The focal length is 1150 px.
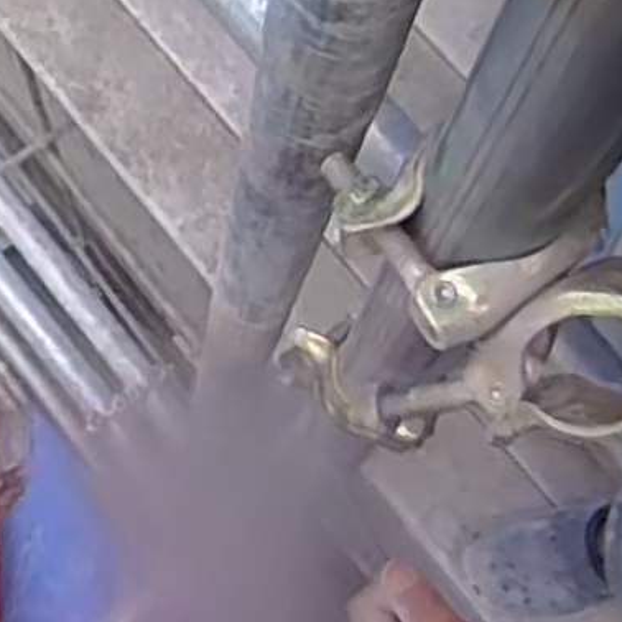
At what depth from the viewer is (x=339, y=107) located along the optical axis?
1.288 ft

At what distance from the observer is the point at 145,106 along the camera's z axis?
5.137 feet

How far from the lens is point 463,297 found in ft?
1.213

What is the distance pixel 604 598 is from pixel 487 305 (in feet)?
3.744

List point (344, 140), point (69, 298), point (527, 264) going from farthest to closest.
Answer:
point (69, 298) > point (344, 140) > point (527, 264)

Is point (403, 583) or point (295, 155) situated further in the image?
point (403, 583)

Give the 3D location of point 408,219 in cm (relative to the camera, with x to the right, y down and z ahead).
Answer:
(3.2, -3.0, 37.4)

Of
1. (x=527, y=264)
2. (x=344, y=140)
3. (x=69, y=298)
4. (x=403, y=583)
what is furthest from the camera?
(x=69, y=298)

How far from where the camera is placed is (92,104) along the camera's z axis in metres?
1.556

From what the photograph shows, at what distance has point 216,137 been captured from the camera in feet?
5.155

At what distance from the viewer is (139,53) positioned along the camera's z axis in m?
1.596

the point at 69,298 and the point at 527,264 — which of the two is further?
the point at 69,298

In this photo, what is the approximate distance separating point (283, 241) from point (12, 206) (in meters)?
1.221

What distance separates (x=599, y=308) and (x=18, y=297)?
4.454 ft

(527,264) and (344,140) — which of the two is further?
(344,140)

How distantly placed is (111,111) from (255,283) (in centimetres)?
103.0

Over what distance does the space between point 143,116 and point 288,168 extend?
1.157m

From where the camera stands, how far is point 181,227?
1.535 m

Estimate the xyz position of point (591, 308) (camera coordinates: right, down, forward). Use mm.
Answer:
(85, -1, 355)

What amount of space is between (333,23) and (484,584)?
1185 mm

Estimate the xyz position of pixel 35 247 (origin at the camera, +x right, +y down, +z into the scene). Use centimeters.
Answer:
(-39.4, -9.1, 163.3)

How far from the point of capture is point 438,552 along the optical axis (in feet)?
4.721

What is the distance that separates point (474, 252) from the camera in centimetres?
36.7
